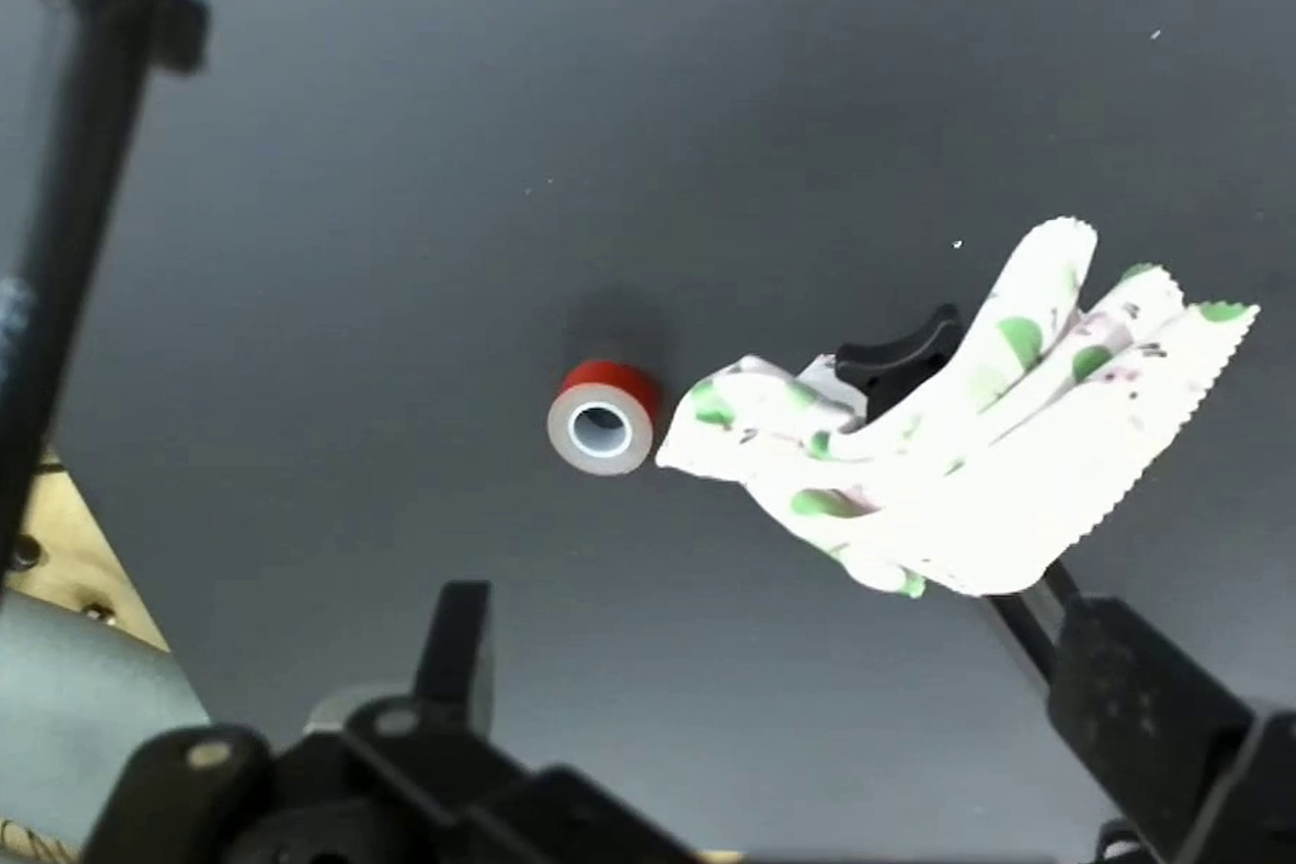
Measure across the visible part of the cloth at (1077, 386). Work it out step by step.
Real size ≈ 12.0 cm
Opposite edges: (778, 520), (1255, 307)
Size in the image = √((1255 − 778)² + (520 − 307)²) = 522 px
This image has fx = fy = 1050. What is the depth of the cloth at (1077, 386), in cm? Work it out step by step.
Distance = focal length × real size ÷ size in the image = 1050 × 12.0 ÷ 522 = 24.1 cm
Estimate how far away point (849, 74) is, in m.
0.42
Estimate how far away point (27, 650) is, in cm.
151.8
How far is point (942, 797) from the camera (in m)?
0.66
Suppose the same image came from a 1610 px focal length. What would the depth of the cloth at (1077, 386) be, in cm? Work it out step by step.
Distance = focal length × real size ÷ size in the image = 1610 × 12.0 ÷ 522 = 37.0 cm
